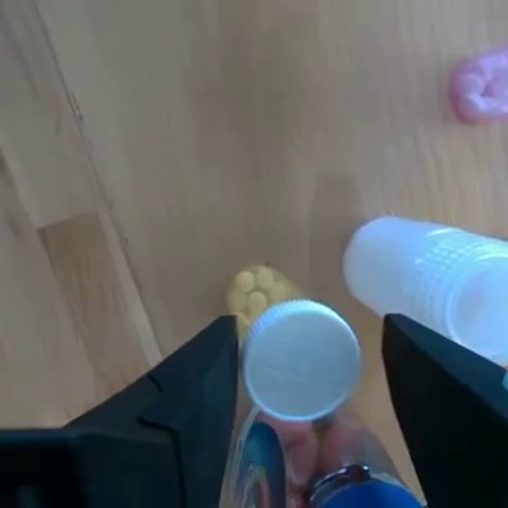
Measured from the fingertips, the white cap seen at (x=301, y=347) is 0.017 m away.
